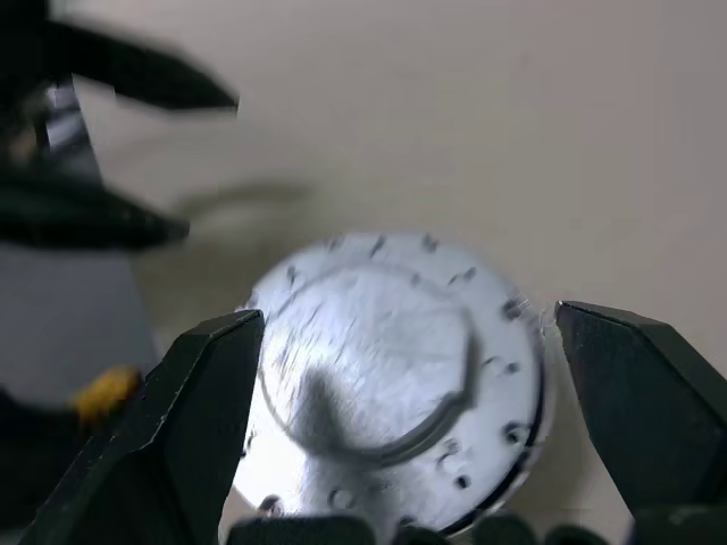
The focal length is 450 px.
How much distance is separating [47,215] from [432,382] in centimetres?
11.1

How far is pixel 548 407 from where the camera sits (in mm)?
102

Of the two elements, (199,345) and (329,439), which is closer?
(199,345)

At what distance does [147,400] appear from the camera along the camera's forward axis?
6.2cm

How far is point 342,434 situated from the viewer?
0.10 meters

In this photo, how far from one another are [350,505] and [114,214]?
101mm

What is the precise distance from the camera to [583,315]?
89 millimetres

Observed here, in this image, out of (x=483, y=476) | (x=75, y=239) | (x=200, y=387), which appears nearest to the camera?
(x=200, y=387)

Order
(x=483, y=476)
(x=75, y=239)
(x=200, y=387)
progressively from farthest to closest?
1. (x=75, y=239)
2. (x=483, y=476)
3. (x=200, y=387)

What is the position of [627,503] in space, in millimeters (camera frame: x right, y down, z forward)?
(45, 38, 74)

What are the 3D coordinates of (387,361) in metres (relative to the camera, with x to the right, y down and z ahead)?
(0.007, 0.021, 0.108)

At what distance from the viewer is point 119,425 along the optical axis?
5.9 cm

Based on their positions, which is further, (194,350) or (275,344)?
(275,344)

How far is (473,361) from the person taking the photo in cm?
10.5

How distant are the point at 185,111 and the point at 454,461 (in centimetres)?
17.0

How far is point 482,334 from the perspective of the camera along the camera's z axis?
0.11 m

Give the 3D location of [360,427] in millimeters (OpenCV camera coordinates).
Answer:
(1, 35, 101)

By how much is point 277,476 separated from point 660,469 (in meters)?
0.07

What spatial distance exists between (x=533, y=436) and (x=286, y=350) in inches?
2.28

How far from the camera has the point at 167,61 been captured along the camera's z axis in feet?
0.57

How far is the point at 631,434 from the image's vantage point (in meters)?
0.07

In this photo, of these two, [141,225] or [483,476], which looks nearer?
[483,476]

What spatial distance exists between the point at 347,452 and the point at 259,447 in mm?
19
